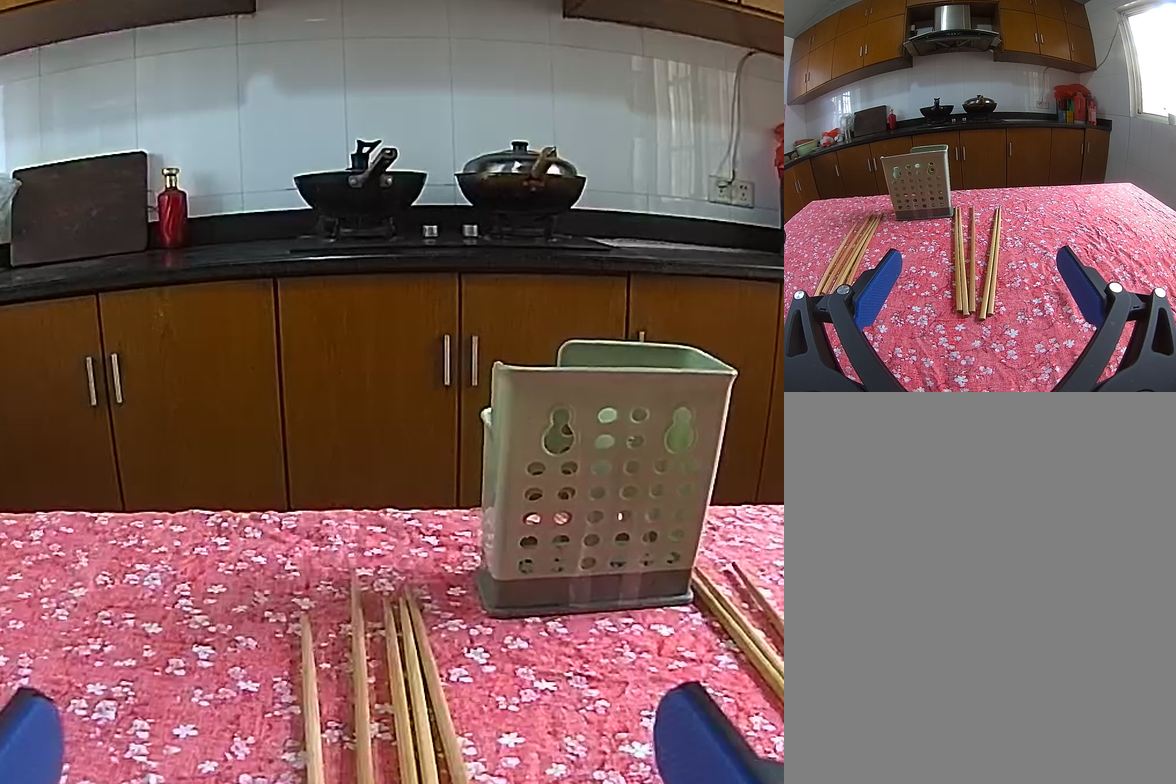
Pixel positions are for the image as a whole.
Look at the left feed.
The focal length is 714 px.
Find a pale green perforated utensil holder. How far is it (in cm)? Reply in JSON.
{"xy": [605, 473], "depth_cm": 35.6}
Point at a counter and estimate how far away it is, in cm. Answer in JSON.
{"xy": [367, 252], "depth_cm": 140.9}
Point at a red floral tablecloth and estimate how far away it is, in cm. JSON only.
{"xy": [135, 623], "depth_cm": 38.6}
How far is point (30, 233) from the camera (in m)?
1.756
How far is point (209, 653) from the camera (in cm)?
36.0
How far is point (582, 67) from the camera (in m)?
1.712
